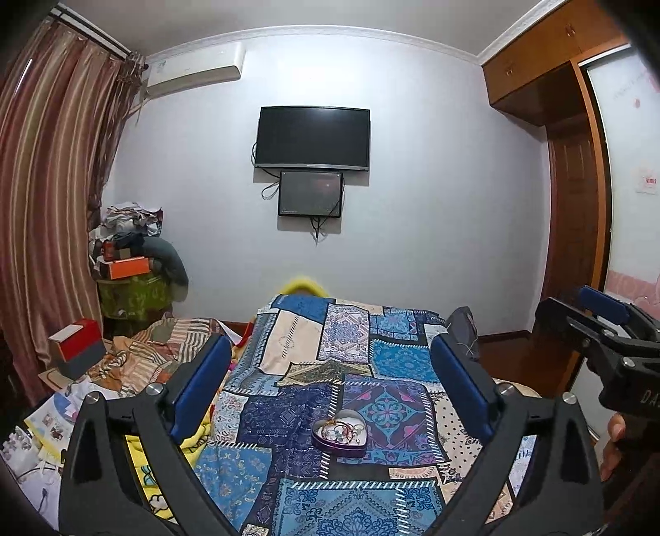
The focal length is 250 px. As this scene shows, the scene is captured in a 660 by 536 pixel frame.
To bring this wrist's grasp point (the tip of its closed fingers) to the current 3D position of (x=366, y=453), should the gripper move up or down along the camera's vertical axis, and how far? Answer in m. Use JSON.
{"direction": "down", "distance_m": 0.285}

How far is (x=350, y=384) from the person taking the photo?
0.527 meters

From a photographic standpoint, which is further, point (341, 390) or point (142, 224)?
point (142, 224)

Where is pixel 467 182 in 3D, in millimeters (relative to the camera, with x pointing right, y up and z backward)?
(996, 609, -1585)

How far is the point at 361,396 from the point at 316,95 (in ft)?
5.720

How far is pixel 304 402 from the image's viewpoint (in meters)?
0.452

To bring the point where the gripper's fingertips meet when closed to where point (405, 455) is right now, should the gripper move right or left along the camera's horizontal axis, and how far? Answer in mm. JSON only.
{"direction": "right", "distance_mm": 131}

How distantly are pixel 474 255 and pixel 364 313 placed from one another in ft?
3.943

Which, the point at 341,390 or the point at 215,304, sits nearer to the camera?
the point at 341,390

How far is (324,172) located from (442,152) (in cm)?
86.2

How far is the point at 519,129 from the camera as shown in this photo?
1509 mm

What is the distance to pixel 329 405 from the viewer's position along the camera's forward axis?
45.5 centimetres

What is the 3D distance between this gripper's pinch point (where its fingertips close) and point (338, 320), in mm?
826

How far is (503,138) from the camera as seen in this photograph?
4.998ft

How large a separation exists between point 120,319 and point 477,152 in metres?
2.780

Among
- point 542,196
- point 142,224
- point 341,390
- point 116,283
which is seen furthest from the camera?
point 542,196

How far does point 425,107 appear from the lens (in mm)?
1479

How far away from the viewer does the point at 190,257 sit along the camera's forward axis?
1.620 meters

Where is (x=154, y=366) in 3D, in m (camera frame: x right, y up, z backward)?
(-0.629, -0.359, -0.688)

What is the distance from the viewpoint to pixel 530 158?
61.20 inches

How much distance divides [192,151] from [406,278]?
1776mm

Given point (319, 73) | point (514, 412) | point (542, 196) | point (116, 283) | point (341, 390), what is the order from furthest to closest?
point (542, 196), point (319, 73), point (116, 283), point (341, 390), point (514, 412)

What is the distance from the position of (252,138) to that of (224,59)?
70.4cm

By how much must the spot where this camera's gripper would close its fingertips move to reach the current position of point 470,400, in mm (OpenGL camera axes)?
(62, -25, 43)

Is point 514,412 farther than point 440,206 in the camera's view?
No

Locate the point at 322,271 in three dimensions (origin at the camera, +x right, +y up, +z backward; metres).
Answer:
(-0.054, -0.042, -1.676)

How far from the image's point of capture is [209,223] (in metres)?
1.585
